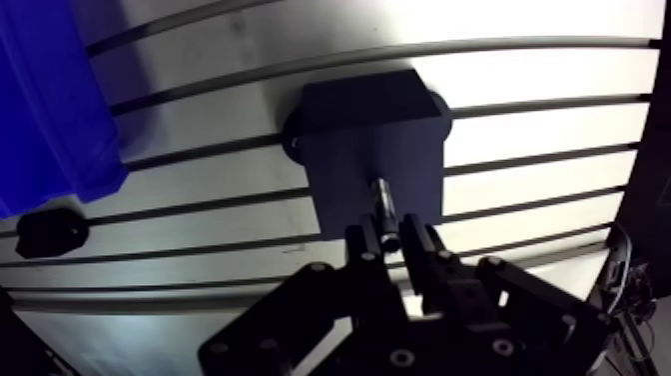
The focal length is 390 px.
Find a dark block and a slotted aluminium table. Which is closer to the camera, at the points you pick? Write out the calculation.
Dark block: at (349, 131), depth ≈ 18.8 cm
Slotted aluminium table: at (520, 75), depth ≈ 23.6 cm
Depths: 18.8 < 23.6
Closer: dark block
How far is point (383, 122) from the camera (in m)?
0.187
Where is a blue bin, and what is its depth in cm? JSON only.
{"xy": [44, 101], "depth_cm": 17.8}
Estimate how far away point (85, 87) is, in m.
0.221
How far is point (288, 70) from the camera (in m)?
0.245
